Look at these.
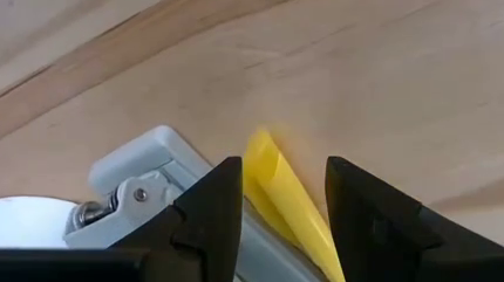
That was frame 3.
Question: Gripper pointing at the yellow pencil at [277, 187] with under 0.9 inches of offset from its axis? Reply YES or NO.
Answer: YES.

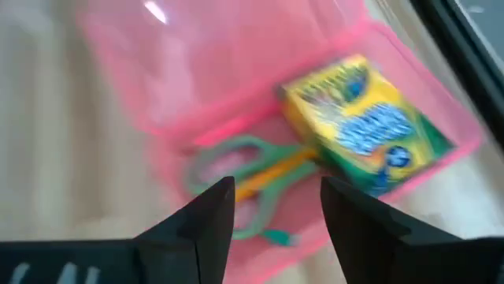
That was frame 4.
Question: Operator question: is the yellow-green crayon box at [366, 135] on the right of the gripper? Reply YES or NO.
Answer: YES.

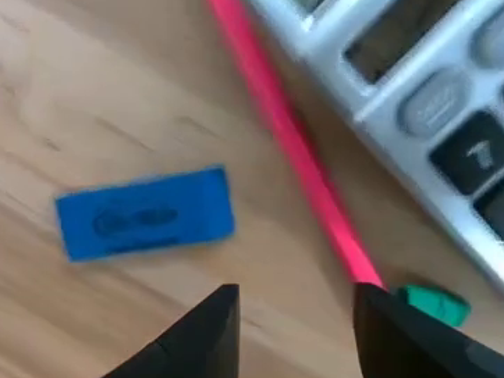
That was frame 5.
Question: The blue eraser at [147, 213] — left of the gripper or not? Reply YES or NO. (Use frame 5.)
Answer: YES.

